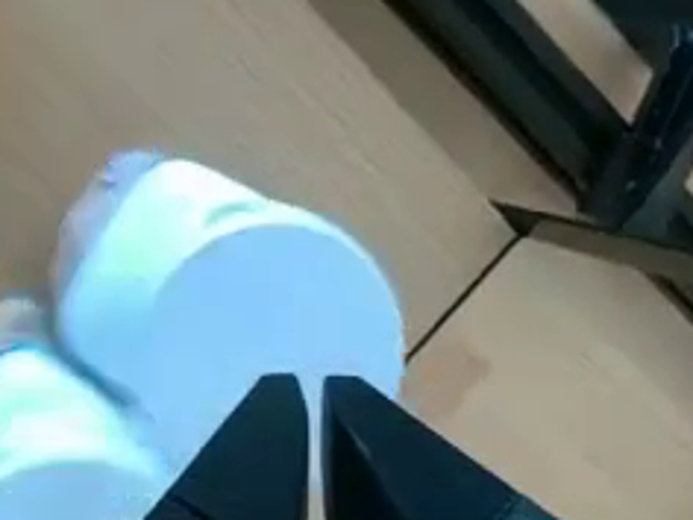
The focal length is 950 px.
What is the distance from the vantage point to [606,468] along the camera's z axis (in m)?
0.311

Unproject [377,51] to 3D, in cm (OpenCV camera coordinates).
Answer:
(0.7, -5.1, 23.7)

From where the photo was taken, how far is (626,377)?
0.308 meters

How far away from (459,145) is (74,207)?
104 millimetres

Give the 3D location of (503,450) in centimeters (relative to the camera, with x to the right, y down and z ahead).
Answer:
(4.6, 5.7, 29.2)

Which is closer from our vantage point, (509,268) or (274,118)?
(274,118)

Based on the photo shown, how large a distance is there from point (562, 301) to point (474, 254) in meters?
0.045

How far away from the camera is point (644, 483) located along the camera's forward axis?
0.319m

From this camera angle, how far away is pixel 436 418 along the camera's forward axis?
27.7 cm

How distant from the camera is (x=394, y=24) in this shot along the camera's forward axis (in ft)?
0.786

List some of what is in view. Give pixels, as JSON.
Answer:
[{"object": "white bottles", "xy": [224, 301]}]

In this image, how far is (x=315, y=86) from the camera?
8.95 inches

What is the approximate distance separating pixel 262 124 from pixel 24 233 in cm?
5.9

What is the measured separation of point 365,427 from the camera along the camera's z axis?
0.090 meters

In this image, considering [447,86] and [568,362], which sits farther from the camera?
[568,362]

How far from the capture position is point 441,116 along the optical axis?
24.9 centimetres

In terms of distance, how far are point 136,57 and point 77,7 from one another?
0.016 meters
